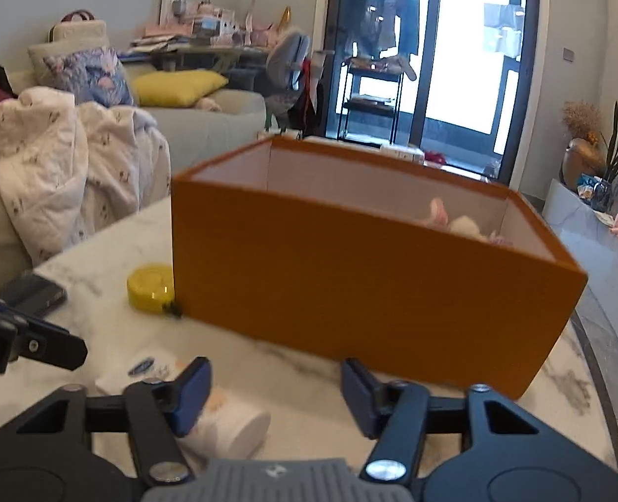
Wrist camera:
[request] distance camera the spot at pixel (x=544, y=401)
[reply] 24.5 cm.
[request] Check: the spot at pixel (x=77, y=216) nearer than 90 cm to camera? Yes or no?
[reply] yes
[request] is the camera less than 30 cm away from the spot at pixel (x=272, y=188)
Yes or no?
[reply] no
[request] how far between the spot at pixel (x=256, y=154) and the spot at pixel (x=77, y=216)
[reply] Looks like 53.8 cm.
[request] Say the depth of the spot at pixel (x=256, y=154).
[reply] 39.6 cm, roughly.
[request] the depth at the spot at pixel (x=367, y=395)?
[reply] Looks like 10.0 cm.
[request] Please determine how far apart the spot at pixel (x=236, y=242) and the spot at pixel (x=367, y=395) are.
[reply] Estimated: 17.1 cm.
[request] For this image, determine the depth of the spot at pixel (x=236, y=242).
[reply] 25.0 cm, roughly.
